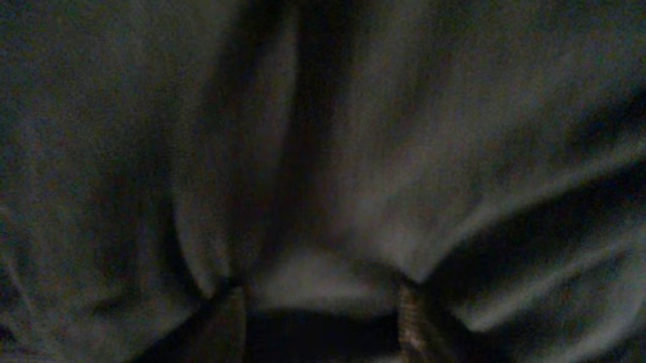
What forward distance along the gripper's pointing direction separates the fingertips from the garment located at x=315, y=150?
Estimated 1.2 cm.
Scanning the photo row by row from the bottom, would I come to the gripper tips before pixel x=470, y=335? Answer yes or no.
No.
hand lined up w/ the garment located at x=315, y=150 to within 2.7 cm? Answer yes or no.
no
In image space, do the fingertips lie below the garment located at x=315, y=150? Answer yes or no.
Yes.
